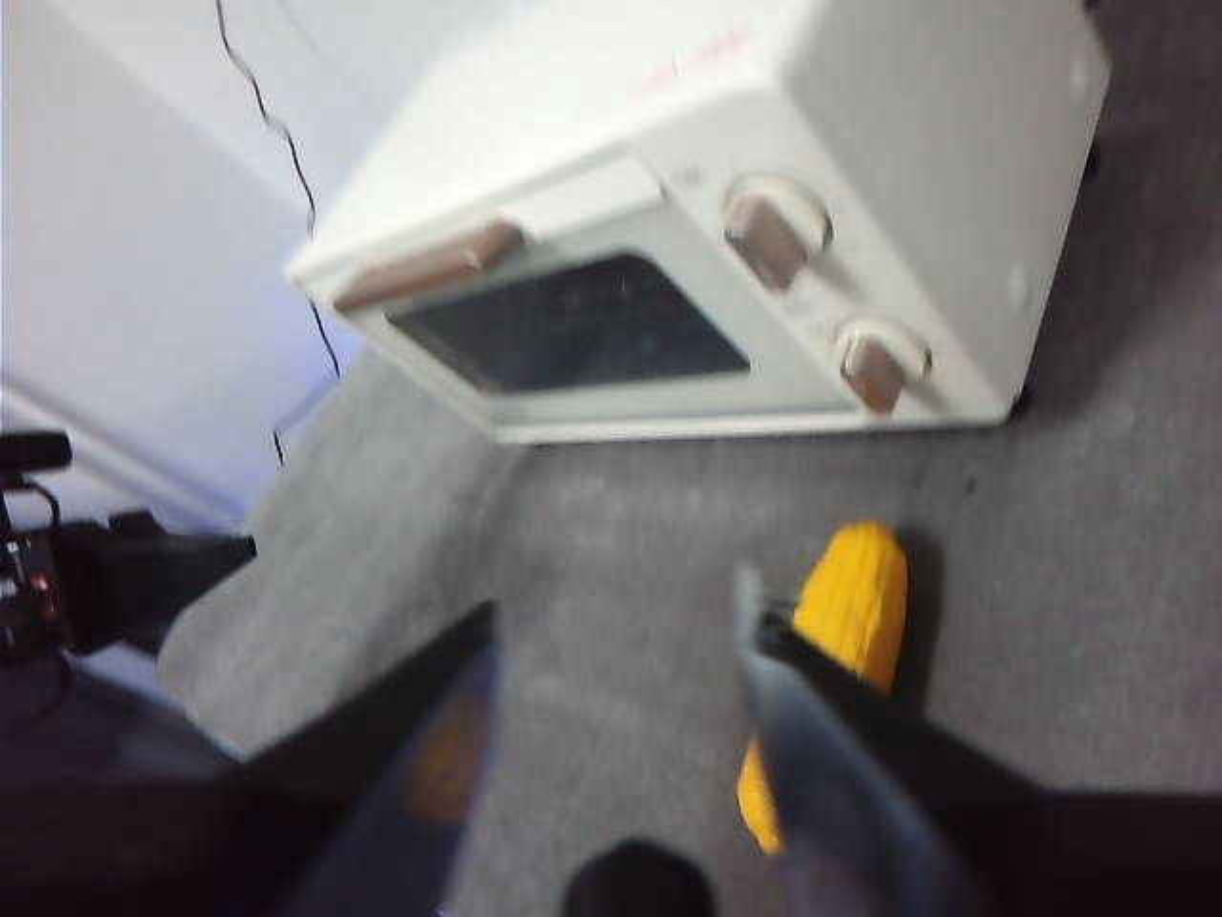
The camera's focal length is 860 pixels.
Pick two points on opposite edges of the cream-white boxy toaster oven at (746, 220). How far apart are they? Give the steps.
True size: about 37.8 cm
Opposite edges: (323, 220), (1068, 220)
Apparent size = 1068 - 323 = 745 px
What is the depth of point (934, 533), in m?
0.362
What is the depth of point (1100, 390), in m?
0.349
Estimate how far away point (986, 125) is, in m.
0.315
